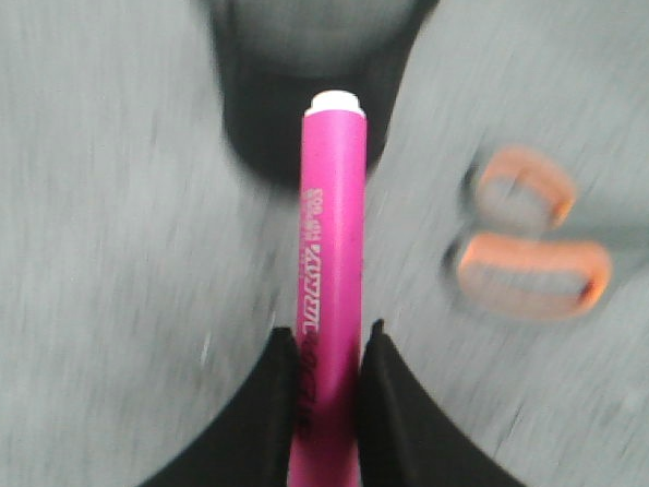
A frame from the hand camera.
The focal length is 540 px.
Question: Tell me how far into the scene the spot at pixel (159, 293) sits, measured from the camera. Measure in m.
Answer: About 0.230 meters

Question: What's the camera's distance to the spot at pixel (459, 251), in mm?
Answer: About 241 millimeters

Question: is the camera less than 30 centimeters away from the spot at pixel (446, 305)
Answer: Yes

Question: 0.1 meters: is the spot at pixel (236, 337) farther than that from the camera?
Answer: Yes

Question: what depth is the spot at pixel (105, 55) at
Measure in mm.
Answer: About 269 millimeters

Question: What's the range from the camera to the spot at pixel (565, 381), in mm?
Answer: About 223 millimeters

